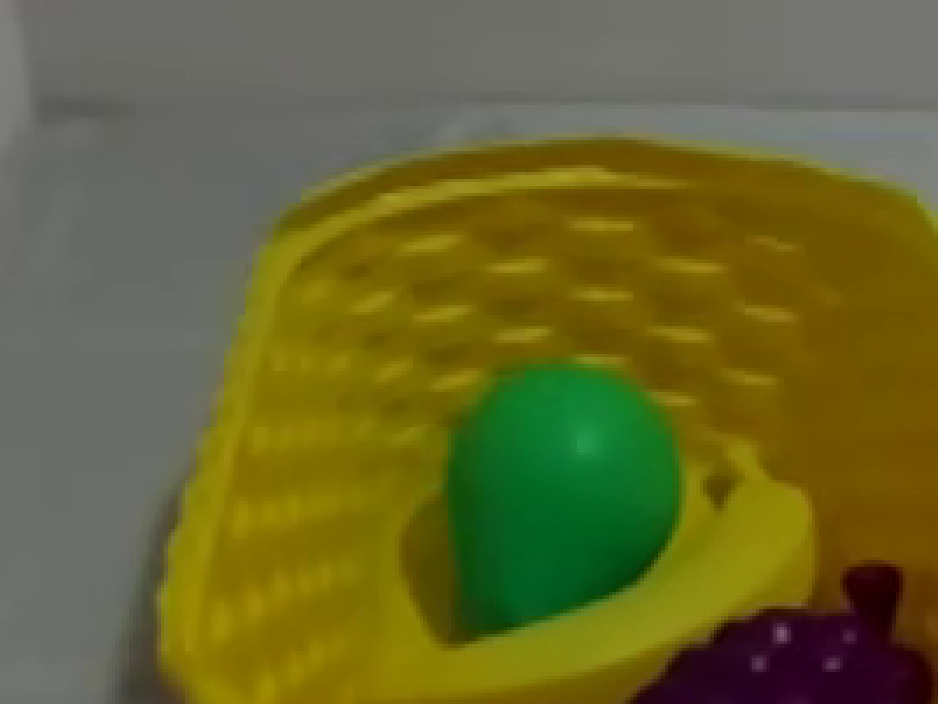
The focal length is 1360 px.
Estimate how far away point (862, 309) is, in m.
0.38
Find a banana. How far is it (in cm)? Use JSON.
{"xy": [754, 555], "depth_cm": 35.0}
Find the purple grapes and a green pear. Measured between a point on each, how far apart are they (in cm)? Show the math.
Purple grapes: at (778, 684), depth ~ 29.0 cm
Green pear: at (561, 495), depth ~ 34.5 cm
Difference in the image plane ~ 6.1 cm
Depth difference = 34.5 - 29.0 = 5.5 cm
Straight-line distance = sqrt(difference in the image plane**2 + depth difference**2) = sqrt(6.1**2 + 5.5**2) = 8.2 cm
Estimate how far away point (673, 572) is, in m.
0.35
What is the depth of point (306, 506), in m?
0.34
